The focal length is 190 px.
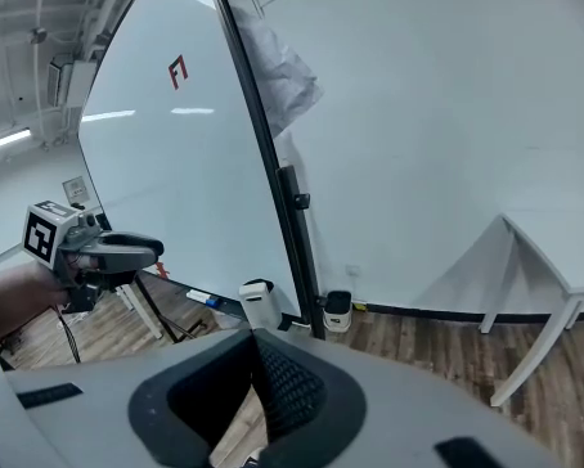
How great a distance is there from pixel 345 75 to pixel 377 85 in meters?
0.168

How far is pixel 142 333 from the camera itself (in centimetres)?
148.3

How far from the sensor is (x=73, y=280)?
0.147 m

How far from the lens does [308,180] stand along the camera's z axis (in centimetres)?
119.8

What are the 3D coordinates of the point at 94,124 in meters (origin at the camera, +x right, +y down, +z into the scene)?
(-0.814, -0.494, 0.498)

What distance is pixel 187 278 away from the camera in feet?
1.974

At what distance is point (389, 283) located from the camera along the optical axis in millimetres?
1269

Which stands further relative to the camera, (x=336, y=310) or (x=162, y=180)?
(x=336, y=310)

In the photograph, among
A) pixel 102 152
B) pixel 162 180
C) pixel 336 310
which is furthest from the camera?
pixel 336 310

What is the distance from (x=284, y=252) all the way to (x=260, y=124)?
0.736 ft

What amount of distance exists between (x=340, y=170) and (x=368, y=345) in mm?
1109

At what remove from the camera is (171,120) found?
0.334m

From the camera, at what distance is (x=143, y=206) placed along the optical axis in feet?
1.781

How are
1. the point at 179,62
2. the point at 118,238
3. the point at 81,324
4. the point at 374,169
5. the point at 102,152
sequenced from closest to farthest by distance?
the point at 118,238 < the point at 179,62 < the point at 102,152 < the point at 374,169 < the point at 81,324

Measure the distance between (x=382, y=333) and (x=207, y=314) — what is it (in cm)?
150.7

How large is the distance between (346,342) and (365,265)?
533 millimetres

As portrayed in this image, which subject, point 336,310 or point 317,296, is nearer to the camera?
point 317,296

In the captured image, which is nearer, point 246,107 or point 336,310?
point 246,107

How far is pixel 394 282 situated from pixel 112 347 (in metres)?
2.633

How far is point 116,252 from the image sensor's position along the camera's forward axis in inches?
6.89

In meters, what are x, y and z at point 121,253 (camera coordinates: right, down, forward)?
(-0.205, 0.024, 0.179)

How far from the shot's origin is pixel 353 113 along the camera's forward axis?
92.6 centimetres

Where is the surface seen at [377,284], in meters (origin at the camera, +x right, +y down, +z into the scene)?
(0.597, 0.343, 1.309)
